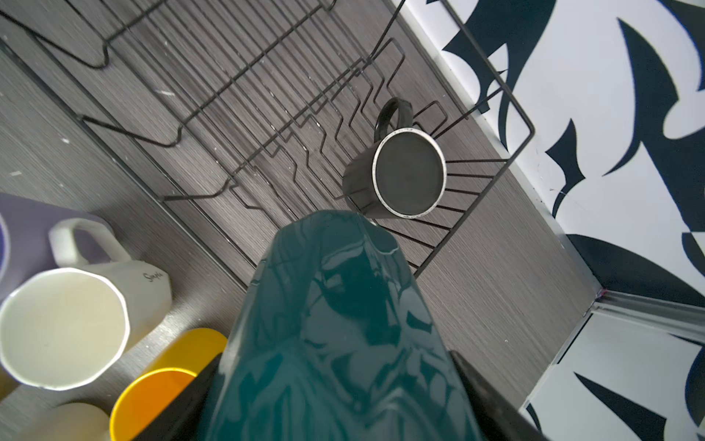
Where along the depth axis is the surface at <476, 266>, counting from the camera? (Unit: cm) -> approximately 39.5 cm
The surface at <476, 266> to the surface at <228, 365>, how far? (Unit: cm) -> approximately 41.4 cm
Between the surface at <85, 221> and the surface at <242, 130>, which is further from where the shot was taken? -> the surface at <242, 130>
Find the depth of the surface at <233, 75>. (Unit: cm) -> approximately 31.2 cm
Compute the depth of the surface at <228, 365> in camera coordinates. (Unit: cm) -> approximately 6.6 cm
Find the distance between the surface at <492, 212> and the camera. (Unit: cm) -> approximately 40.4 cm
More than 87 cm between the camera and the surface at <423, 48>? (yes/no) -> no
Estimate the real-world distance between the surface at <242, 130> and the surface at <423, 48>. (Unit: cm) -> approximately 29.8 cm
